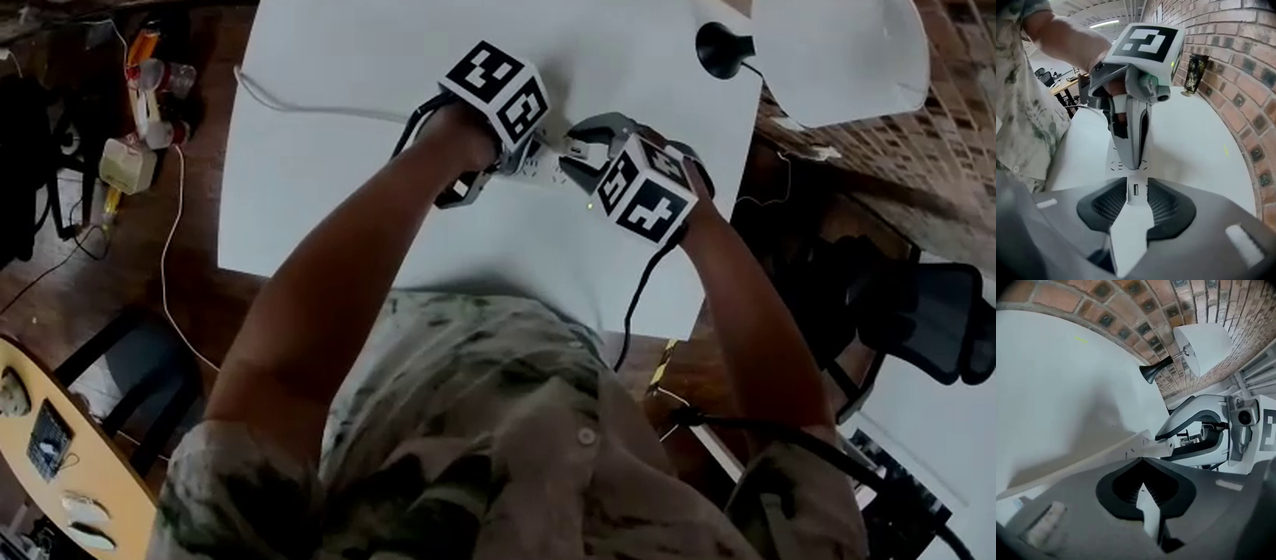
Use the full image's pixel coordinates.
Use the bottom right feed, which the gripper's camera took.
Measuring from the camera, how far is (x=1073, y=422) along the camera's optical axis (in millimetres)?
86

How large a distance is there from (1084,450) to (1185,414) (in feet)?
0.428

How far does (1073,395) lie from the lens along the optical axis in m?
0.094

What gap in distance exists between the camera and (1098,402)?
0.122m

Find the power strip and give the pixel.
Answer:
[1084, 463]

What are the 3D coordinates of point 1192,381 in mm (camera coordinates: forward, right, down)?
(912, 749, -521)

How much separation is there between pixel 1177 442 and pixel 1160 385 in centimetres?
58.8

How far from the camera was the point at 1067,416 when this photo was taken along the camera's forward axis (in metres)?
0.082

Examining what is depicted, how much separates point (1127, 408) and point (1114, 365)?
0.389 ft

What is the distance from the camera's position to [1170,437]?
9.9 centimetres

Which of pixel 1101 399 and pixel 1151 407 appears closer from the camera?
pixel 1101 399

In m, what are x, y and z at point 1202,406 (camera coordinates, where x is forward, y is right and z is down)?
(0.084, 0.082, -0.017)

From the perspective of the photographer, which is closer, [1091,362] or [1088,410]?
[1088,410]

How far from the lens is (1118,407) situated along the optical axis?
0.501ft

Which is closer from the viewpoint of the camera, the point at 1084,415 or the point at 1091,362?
the point at 1084,415

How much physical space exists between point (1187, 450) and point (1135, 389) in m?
0.192

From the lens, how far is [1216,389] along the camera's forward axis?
1.862 metres

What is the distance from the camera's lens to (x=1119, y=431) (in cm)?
13.6
